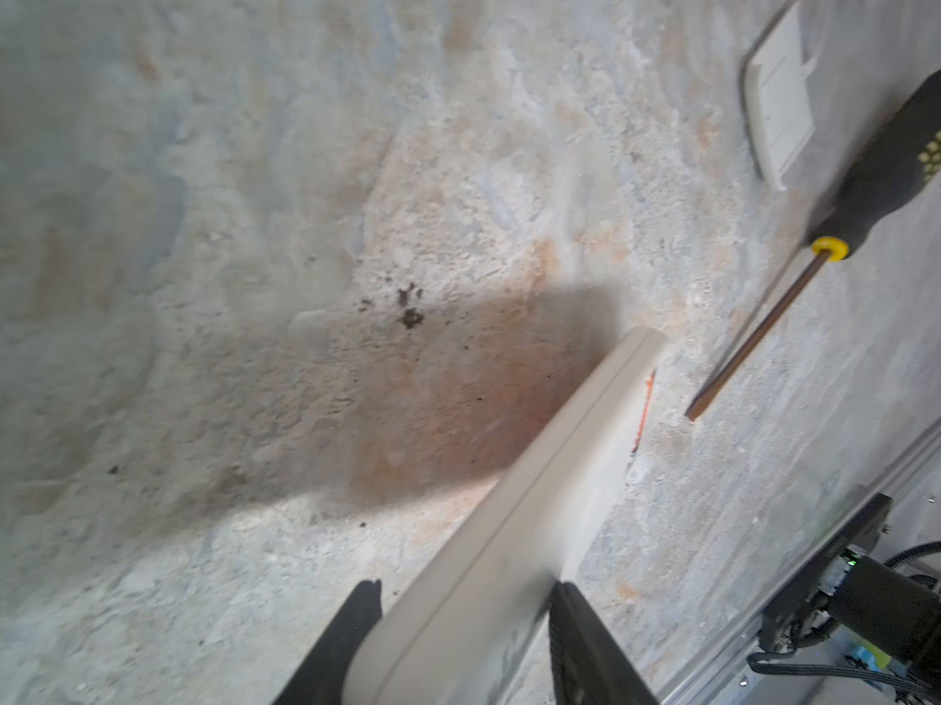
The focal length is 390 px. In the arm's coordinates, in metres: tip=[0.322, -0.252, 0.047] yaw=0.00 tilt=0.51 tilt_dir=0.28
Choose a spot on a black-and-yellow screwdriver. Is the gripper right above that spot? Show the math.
Black-and-yellow screwdriver: at (911, 148)
Going straight down, the gripper lands at: (453, 602)
Offset right in the picture ≈ 0.236 m
Offset up in the picture ≈ 0.110 m
Picture right, in the arm's axes = (cos(yaw), sin(yaw)) = (cos(0.00), sin(0.00)) = (1.000, 0.000)
Picture up, in the arm's axes = (-sin(yaw), cos(yaw)) = (0.000, 1.000)
Move = offset right × picture right + offset up × picture up = 0.236 × (1.000, 0.000) + 0.110 × (0.000, 1.000) = (0.236, 0.110) m
New position = tip + move = (0.322, -0.252) + (0.236, 0.110) = (0.558, -0.142) m
Length of the move = √(0.236² + 0.110²) = 0.260 m
Lined up (within 0.02 m)? 0.260 ≥ 0.02, so no
